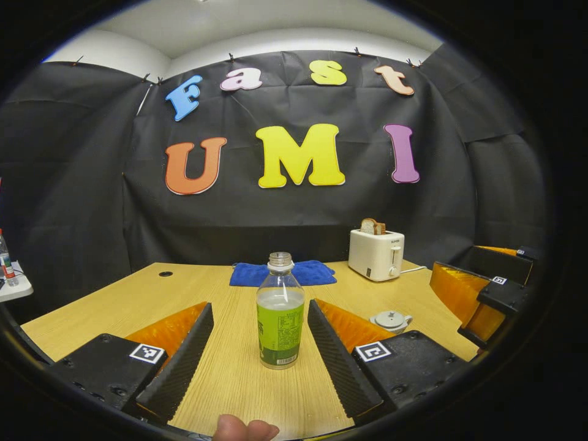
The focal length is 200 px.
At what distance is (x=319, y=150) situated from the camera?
0.729m

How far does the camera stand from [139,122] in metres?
0.696

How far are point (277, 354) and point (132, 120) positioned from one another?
4.203ft

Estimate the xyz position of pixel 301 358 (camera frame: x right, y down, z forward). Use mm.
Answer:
(23, 236, 230)

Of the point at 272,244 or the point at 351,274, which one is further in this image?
the point at 272,244

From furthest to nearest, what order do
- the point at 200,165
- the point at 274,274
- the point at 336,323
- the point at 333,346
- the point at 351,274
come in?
the point at 200,165
the point at 351,274
the point at 274,274
the point at 336,323
the point at 333,346

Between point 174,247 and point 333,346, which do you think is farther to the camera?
point 174,247

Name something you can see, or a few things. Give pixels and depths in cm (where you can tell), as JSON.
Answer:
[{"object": "wooden table", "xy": [124, 300], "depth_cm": 31.5}, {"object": "water bottle", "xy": [280, 318]}, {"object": "small teapot", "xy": [391, 320]}]

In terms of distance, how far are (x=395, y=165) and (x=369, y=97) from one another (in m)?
0.419

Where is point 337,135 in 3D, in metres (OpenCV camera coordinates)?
(0.194, -0.400, 0.737)

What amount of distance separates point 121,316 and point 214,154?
740 millimetres

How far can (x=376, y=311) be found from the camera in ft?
1.204

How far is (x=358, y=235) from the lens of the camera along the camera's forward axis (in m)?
0.631

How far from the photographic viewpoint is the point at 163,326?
0.084 meters

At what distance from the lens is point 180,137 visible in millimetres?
723

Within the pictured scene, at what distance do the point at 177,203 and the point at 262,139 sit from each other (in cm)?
46.2

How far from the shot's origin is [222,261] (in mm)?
718

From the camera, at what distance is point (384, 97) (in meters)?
0.731
